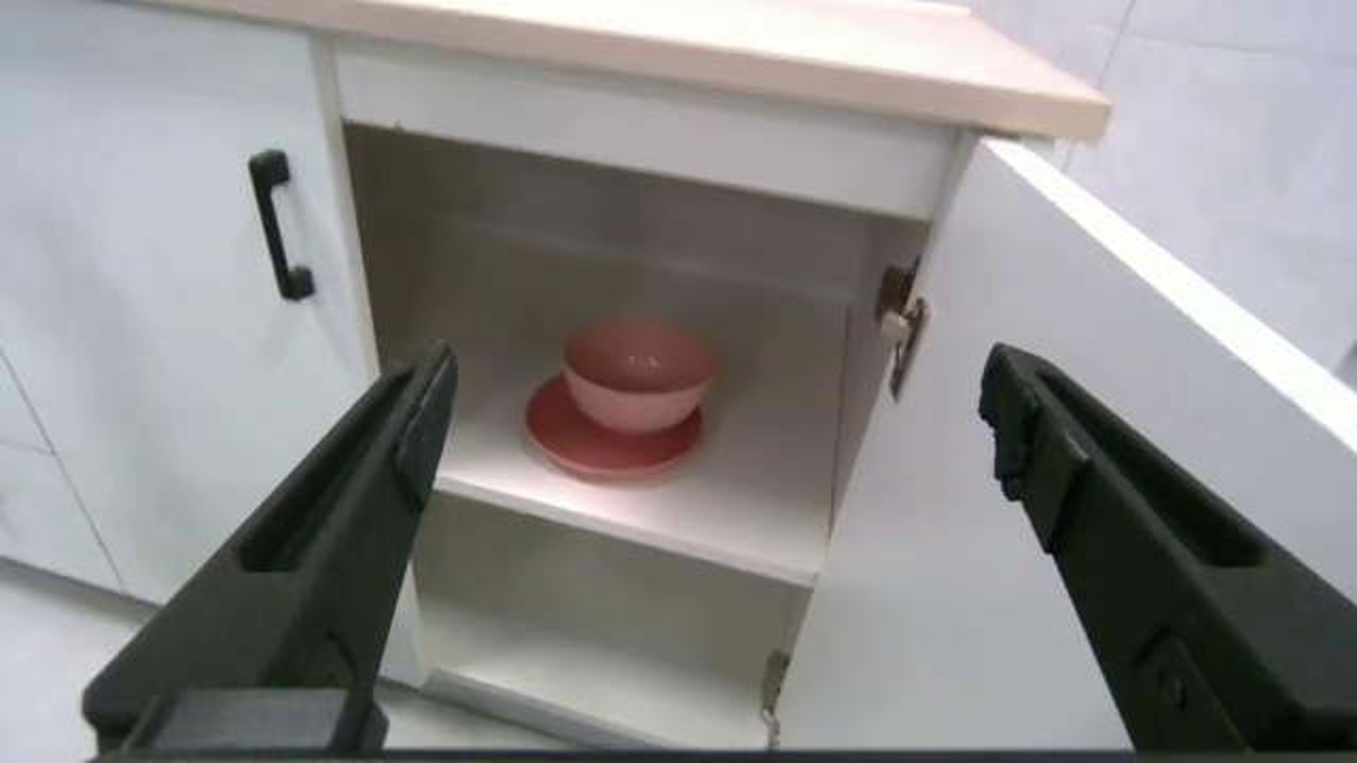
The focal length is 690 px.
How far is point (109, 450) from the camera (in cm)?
66.2
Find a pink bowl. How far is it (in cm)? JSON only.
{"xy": [639, 363], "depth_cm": 68.1}
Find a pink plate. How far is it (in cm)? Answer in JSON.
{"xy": [601, 454], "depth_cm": 58.1}
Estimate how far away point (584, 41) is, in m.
0.32
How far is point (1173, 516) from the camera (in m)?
0.09
